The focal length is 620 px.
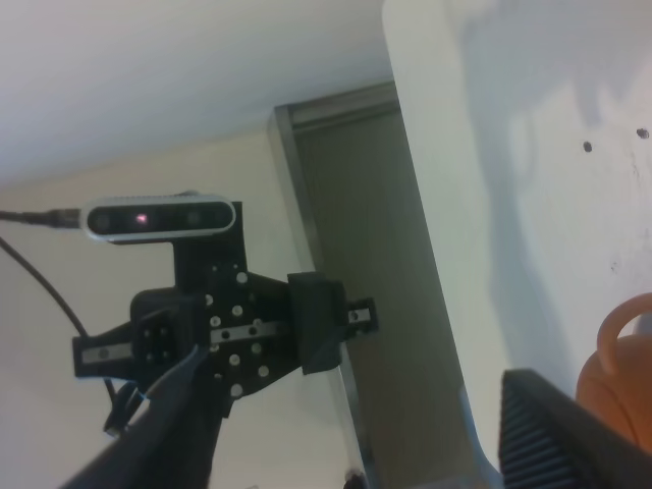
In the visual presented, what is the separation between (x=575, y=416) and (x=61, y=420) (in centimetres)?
136.7

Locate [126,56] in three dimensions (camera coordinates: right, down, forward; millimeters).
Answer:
(-227, -213, 706)

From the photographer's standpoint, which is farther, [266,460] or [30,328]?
[266,460]

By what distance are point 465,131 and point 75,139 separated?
27.18 inches

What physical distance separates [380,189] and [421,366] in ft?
1.452

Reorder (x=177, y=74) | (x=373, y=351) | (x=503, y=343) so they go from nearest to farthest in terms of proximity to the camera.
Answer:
(x=503, y=343), (x=177, y=74), (x=373, y=351)

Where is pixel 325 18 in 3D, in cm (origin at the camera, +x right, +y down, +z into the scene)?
(-0.3, -26.7, 73.6)

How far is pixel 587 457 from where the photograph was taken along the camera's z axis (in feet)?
0.276

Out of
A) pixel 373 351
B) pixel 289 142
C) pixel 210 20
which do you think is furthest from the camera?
pixel 373 351

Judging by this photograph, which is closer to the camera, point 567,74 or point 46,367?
point 567,74

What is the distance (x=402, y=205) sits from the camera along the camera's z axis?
139.1cm

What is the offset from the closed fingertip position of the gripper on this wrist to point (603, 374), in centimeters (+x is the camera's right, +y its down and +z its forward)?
(13.9, 3.6, 20.2)

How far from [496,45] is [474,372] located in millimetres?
346

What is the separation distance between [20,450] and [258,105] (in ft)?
2.827

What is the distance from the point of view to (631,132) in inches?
14.55

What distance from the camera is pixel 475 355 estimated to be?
2.167 ft

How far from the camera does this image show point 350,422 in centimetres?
139.9

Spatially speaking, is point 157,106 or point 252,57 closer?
point 252,57

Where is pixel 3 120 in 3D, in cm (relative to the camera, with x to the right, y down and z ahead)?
(-42.8, -16.5, 82.7)

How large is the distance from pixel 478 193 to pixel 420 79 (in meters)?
0.158

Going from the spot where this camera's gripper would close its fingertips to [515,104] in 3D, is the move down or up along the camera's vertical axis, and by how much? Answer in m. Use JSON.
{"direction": "up", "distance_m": 0.140}

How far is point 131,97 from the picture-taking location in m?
0.857

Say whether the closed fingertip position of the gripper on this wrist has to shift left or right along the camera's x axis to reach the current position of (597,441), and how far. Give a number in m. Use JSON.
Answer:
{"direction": "right", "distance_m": 0.035}

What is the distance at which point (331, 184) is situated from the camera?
53.42 inches

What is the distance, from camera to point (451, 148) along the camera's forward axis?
61.4 centimetres

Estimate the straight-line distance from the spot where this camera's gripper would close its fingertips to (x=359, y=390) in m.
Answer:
1.401

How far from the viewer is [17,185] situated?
1269 millimetres
